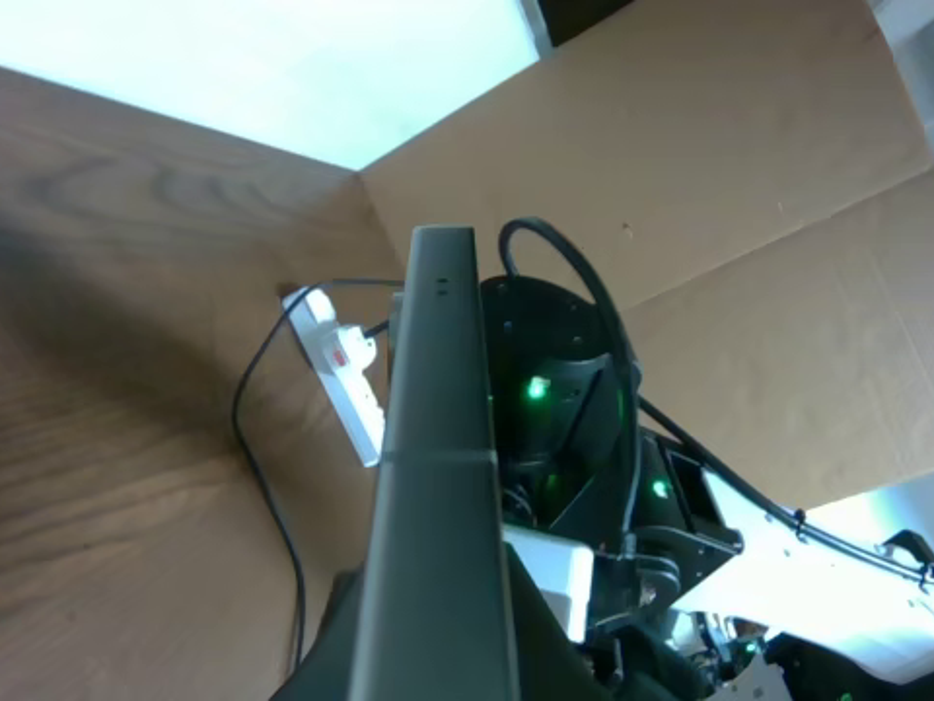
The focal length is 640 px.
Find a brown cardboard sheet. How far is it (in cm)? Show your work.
Pixel: (835, 353)
Edge pixels: (777, 241), (885, 481)
Size in the image = √((885 - 777)² + (481 - 241)²) = 263 px
Physical size ≈ 38.8 cm
Depth = focal length · physical size / size in the image = 640 · 38.8 / 263 = 94.4 cm
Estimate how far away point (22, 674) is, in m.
0.309
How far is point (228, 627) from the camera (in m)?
0.434
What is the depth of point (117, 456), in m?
0.413
